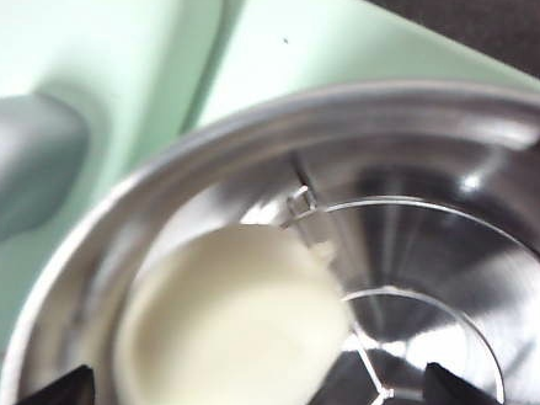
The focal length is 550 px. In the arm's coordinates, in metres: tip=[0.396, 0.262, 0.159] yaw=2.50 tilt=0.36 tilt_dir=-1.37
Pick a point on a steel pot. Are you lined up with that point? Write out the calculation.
Steel pot: at (470, 110)
Spot straight below the gripper: (267, 377)
Gap right in the image ≈ 0.040 m
Gap up in the image ≈ 0.060 m
Image right, in the arm's axes = (cos(yaw), sin(yaw)) = (cos(2.50), sin(2.50)) = (-0.801, 0.598)
Image up, in the arm's axes = (-sin(yaw), cos(yaw)) = (-0.598, -0.801)
Move = gap right * image right + gap up * image up = 0.040 * (-0.801, 0.598) + 0.060 * (-0.598, -0.801) = (-0.068, -0.024) m
New position = tip + move = (0.396, 0.262) + (-0.068, -0.024) = (0.328, 0.238) m
Length of the move = sqrt((-0.068)^2 + (-0.024)^2) = 0.072 m
Lined up (within 0.02 m)? 0.072 >= 0.02, so no
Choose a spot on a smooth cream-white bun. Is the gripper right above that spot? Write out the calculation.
Smooth cream-white bun: at (224, 351)
Spot straight below the gripper: (267, 377)
Gap right in the image ≈ -0.009 m
Gap up in the image ≈ 0.007 m
Image right, in the arm's axes = (cos(yaw), sin(yaw)) = (cos(2.50), sin(2.50)) = (-0.801, 0.598)
Image up, in the arm's axes = (-sin(yaw), cos(yaw)) = (-0.598, -0.801)
Move = gap right * image right + gap up * image up = -0.009 * (-0.801, 0.598) + 0.007 * (-0.598, -0.801) = (0.003, -0.011) m
New position = tip + move = (0.396, 0.262) + (0.003, -0.011) = (0.399, 0.251) m
Length of the move = sqrt(0.003^2 + (-0.011)^2) = 0.011 m
Lined up (within 0.02 m)? 0.011 < 0.02, so yes
